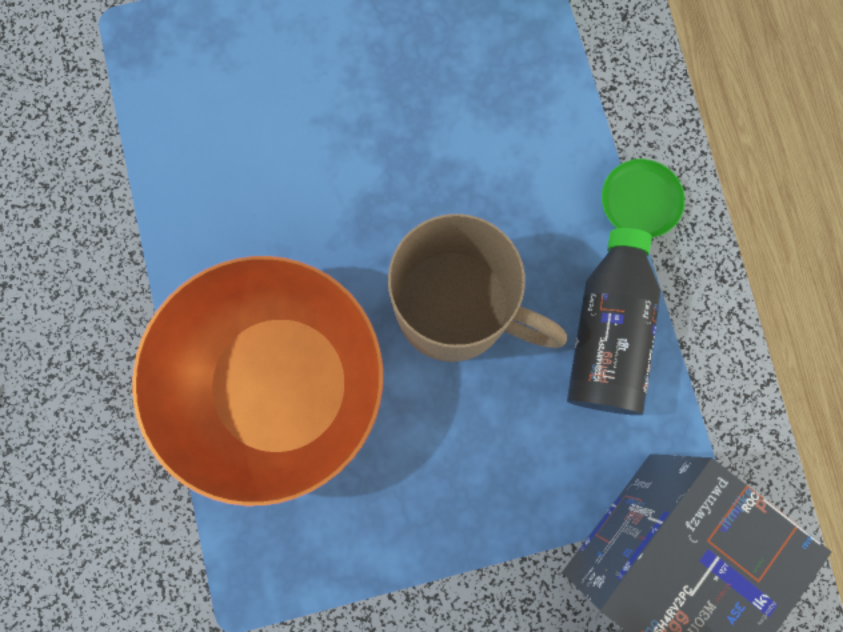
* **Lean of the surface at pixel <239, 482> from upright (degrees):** 27
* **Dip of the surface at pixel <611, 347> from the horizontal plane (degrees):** 16
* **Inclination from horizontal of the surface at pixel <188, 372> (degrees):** 49
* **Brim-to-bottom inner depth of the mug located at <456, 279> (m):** 0.09
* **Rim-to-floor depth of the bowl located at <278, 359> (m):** 0.06
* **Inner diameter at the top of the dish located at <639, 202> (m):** 0.06
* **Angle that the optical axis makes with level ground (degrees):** 80
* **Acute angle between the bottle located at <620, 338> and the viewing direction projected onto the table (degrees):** 14
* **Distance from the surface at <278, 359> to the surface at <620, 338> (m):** 0.25
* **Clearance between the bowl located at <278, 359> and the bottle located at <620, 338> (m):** 0.13
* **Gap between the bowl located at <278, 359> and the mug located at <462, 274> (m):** 0.02
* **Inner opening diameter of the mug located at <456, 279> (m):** 0.08
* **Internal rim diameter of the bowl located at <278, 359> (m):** 0.16
